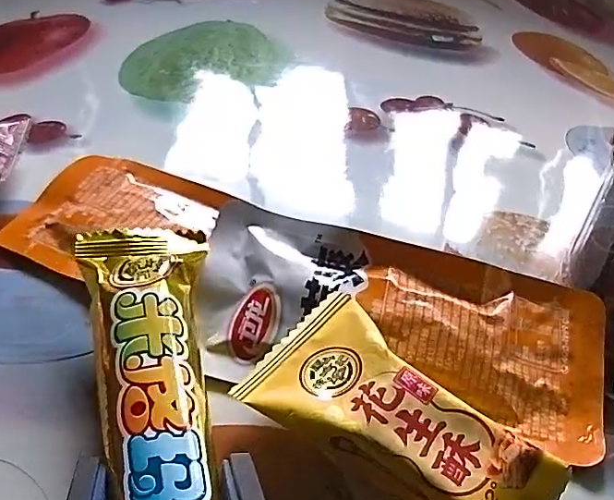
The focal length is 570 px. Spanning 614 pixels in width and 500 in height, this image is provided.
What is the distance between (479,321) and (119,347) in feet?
0.311

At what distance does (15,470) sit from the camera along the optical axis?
0.119 m

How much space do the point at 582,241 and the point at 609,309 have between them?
1.03 inches

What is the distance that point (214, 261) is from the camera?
158 mm

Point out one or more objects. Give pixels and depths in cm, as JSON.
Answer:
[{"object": "gold snack bar", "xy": [162, 436], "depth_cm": 10.5}]

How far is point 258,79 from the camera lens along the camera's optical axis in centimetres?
25.2

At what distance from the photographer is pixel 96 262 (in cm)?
13.5

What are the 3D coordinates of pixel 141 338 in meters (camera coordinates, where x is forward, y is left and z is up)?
(0.120, 0.036, -0.019)

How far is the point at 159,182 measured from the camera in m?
0.189

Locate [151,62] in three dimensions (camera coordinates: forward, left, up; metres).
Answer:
(0.263, 0.072, 0.094)

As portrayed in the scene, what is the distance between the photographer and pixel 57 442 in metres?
0.126

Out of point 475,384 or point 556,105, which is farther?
point 556,105

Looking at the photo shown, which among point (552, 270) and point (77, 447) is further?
point (552, 270)

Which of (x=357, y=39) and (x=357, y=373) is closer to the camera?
(x=357, y=373)

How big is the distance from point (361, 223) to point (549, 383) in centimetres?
7.9

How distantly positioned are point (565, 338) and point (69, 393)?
141mm

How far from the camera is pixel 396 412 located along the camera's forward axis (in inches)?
4.60

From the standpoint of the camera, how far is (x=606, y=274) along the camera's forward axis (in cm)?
16.1
